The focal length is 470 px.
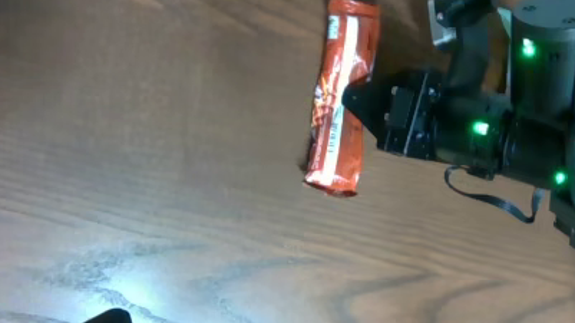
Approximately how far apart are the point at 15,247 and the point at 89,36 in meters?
0.168

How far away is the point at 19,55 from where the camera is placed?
374 mm

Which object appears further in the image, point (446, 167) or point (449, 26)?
point (446, 167)

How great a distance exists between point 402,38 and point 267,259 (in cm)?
23.7

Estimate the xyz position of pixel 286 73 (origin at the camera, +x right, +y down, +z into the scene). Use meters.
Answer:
(0.000, -0.076, 0.410)

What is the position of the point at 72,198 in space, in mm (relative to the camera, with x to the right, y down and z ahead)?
(-162, 29, 379)

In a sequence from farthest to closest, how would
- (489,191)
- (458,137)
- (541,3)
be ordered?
(489,191)
(458,137)
(541,3)

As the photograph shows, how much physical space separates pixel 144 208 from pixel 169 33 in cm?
14.2

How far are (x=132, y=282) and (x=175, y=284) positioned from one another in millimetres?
32

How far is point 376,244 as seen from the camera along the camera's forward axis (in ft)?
1.389

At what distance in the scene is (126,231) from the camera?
38.6cm

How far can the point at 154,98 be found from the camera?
1.281 feet

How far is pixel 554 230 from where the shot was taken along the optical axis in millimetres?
461

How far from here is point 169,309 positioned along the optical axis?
0.391 m

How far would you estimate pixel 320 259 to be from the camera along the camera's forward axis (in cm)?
41.4

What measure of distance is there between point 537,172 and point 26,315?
38.0 cm

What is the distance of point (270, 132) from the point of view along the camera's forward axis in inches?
16.03

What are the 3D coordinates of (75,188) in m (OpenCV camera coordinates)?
(-0.160, 0.021, 0.380)

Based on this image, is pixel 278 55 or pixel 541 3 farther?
pixel 278 55

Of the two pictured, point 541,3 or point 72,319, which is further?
point 72,319

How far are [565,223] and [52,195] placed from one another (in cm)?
36.0

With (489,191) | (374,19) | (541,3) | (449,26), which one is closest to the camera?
(541,3)

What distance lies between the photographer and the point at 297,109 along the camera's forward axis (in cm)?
41.1
